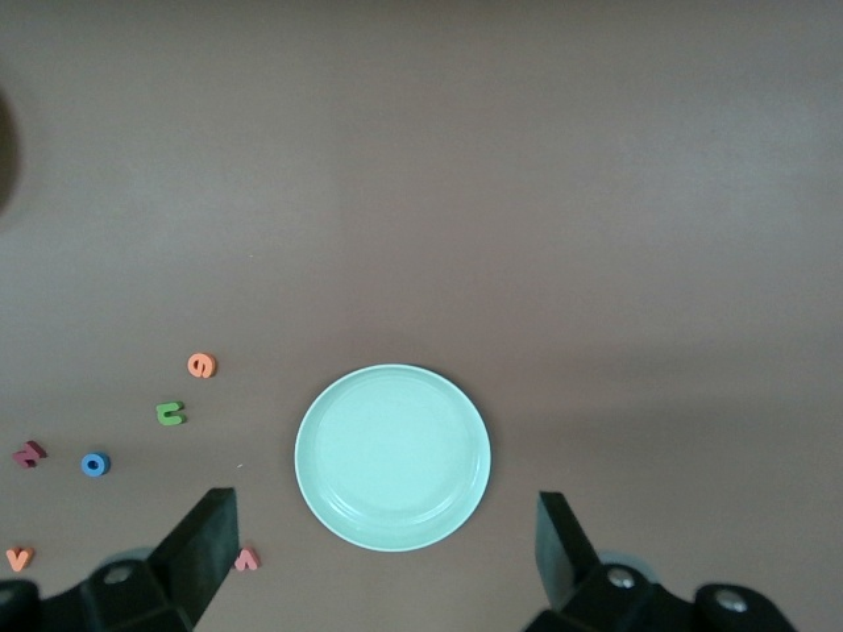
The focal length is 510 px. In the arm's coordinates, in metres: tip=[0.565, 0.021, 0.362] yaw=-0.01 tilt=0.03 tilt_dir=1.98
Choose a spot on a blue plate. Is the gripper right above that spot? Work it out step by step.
Blue plate: pixel (393, 453)
Where the gripper would land: (415, 345)
Error right in the picture ≈ -0.025 m
Error up in the picture ≈ -0.112 m
Picture right, in the arm's axes = (cos(yaw), sin(yaw)) = (cos(-0.01), sin(-0.01)) = (1.000, -0.010)
Picture up, in the arm's axes = (-sin(yaw), cos(yaw)) = (0.010, 1.000)
Move = error right · picture right + error up · picture up = -0.025 · (1.000, -0.010) + (-0.112) · (0.010, 1.000) = (-0.026, -0.112) m
Goal = tip + move = (0.565, 0.021) + (-0.026, -0.112) = (0.539, -0.091) m
Length of the move = √((-0.026)² + (-0.112)²) = 0.115 m
Lined up (within 0.02 m)? 0.115 ≥ 0.02, so no
